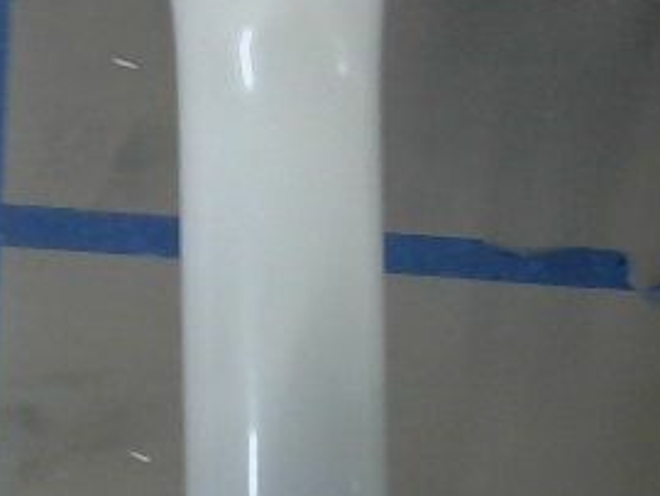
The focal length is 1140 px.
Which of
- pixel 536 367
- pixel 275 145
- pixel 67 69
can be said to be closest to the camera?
pixel 275 145

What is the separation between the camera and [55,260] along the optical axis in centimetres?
24.9

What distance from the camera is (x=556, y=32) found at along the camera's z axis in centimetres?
25.6

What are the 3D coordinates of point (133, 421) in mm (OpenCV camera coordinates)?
(-47, 41, 268)

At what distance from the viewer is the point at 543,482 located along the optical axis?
0.980ft

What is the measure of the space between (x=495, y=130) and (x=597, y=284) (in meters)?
0.048

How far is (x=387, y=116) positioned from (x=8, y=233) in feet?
0.288

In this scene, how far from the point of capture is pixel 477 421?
28.8 cm

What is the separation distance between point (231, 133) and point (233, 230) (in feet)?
0.035

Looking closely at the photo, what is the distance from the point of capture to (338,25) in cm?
12.1

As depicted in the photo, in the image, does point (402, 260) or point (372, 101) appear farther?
point (402, 260)

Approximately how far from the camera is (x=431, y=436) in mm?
287

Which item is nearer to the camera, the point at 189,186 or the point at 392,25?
the point at 189,186

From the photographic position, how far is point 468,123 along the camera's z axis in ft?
0.851

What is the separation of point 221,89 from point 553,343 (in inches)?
7.10

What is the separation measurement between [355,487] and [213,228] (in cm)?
3.3

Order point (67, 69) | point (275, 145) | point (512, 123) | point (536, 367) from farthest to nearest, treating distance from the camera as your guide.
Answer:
point (536, 367) → point (512, 123) → point (67, 69) → point (275, 145)

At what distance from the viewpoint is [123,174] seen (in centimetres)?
24.5

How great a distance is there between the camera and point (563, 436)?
0.967 ft

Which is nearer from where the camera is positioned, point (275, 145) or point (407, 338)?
point (275, 145)

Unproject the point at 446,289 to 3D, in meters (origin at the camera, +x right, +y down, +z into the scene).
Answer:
(0.027, 0.010, 0.273)

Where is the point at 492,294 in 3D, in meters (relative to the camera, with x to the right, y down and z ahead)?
(0.038, 0.011, 0.276)

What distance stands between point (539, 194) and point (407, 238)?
0.105 feet
